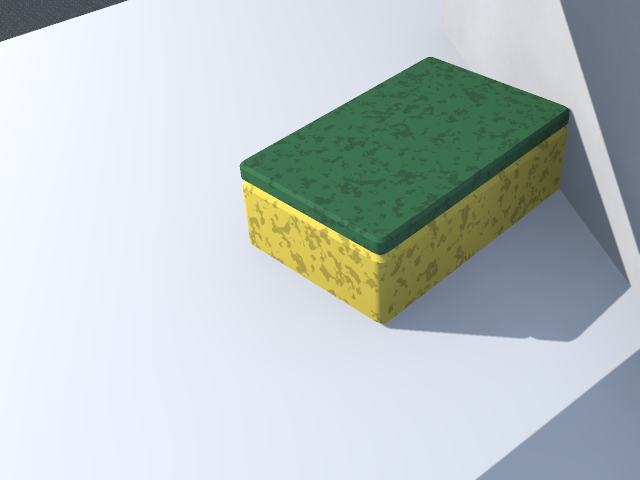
Is the sponge more than 6 inches wide, edge to edge? Yes or no?
No
How far away does the sponge sit from the point where this was shot, in inches?
10.2 inches
How long is the sponge, as best you can tell, in inches?
3.8 inches
